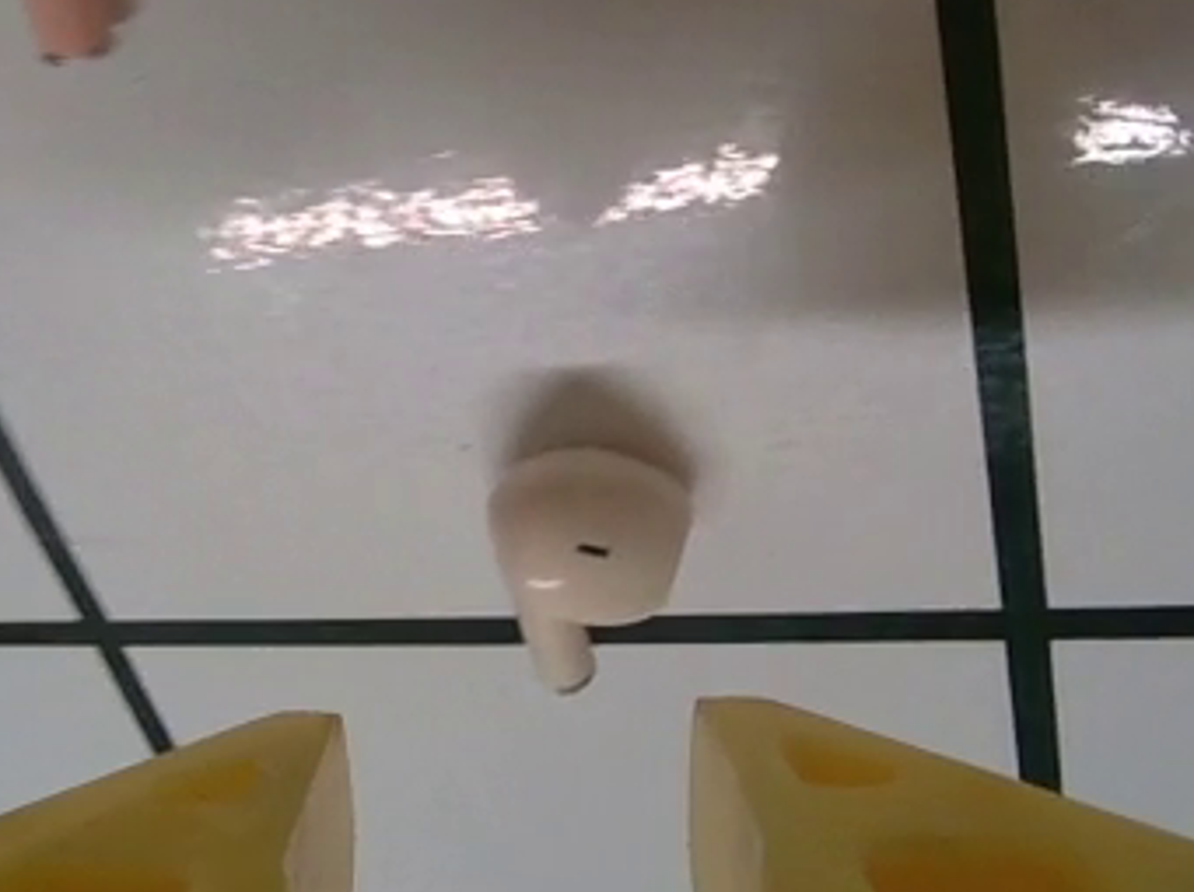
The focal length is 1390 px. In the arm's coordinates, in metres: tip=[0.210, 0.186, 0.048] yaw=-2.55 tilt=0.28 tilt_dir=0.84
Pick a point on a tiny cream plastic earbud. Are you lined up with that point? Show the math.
Tiny cream plastic earbud: pixel (589, 540)
Going straight down, the gripper lands at: (613, 470)
Error right in the picture ≈ -0.001 m
Error up in the picture ≈ -0.004 m
Picture right, in the arm's axes = (cos(yaw), sin(yaw)) = (cos(-2.55), sin(-2.55)) = (-0.830, -0.558)
Picture up, in the arm's axes = (-sin(yaw), cos(yaw)) = (0.558, -0.830)
Move = error right · picture right + error up · picture up = -0.001 · (-0.830, -0.558) + (-0.004) · (0.558, -0.830) = (-0.001, 0.004) m
Target = tip + move = (0.210, 0.186) + (-0.001, 0.004) = (0.209, 0.190) m
Length of the move = √((-0.001)² + 0.004²) = 0.004 m
Lined up (within 0.02 m)? 0.004 < 0.02, so yes
